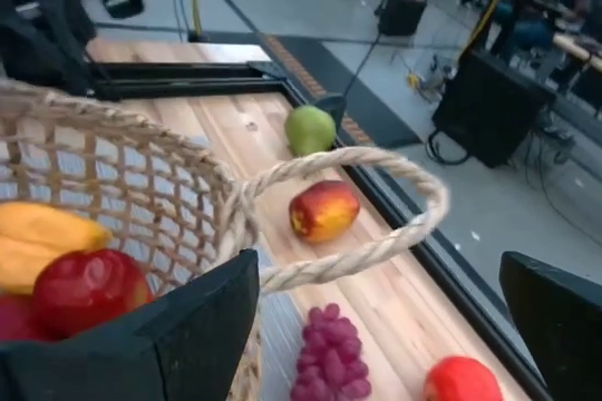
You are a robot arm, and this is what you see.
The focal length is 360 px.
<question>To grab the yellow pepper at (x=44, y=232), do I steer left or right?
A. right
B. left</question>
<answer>B.</answer>
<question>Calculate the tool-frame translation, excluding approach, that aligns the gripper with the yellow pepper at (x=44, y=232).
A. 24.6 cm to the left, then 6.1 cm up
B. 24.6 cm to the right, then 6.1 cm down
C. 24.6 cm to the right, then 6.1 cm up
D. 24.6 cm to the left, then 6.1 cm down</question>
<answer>D.</answer>
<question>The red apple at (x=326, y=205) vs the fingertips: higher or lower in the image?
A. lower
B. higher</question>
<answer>B.</answer>
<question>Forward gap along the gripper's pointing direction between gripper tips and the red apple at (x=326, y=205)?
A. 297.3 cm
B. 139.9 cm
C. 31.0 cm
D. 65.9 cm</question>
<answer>C.</answer>
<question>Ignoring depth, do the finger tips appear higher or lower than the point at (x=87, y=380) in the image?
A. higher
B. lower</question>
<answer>A.</answer>
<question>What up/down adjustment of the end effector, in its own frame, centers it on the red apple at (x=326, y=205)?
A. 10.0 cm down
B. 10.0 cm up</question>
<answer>A.</answer>
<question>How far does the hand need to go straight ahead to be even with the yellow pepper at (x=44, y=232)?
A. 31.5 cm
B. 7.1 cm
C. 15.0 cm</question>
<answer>C.</answer>
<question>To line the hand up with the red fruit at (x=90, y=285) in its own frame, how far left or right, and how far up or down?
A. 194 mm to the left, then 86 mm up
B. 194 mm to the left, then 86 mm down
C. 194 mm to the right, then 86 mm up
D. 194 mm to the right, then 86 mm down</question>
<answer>B.</answer>
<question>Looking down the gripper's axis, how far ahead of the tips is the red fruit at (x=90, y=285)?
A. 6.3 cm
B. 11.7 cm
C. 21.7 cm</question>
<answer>B.</answer>
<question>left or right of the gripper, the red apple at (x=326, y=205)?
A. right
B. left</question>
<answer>B.</answer>
